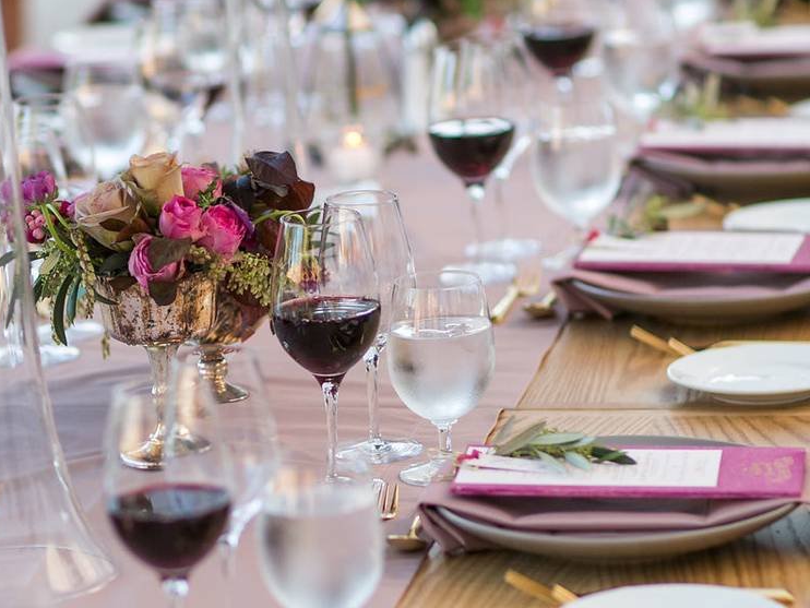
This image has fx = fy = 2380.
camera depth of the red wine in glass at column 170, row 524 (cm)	159.6
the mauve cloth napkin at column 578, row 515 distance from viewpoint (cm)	180.3
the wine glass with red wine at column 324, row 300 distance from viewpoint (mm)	1945
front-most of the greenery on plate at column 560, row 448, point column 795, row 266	greenery on plate at column 560, row 448
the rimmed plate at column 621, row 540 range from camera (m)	1.767
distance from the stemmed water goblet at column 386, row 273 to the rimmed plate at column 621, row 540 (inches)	13.9
